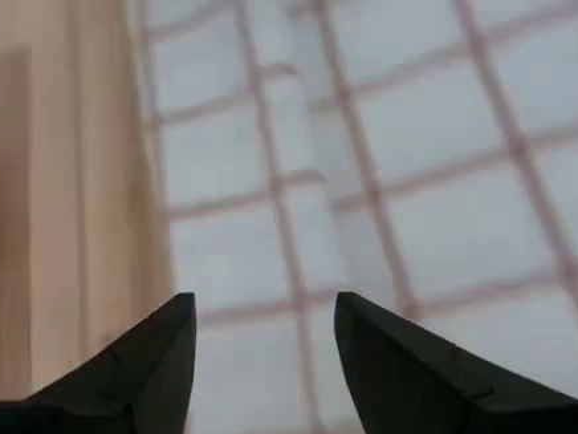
To be in line with the checkered cloth @ (x=402, y=144), the fingertips should slide 0.072 metres to the right.
The checkered cloth @ (x=402, y=144) appears at a camera distance of 0.211 metres.
In my own camera frame, to point at the checkered cloth @ (x=402, y=144) I have to go up.
